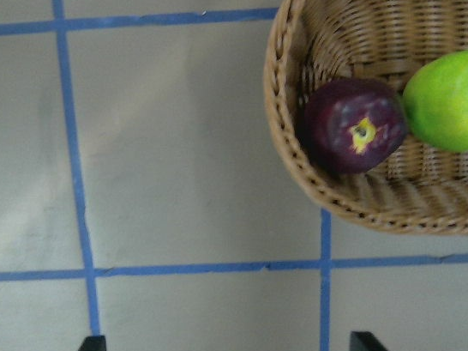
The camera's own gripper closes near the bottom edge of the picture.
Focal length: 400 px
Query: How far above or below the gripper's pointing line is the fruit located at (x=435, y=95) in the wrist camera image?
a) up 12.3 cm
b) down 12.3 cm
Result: a
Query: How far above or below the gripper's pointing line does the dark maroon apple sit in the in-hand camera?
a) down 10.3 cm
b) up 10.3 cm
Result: b
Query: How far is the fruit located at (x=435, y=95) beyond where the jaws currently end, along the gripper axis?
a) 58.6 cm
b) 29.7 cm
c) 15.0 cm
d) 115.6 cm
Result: c
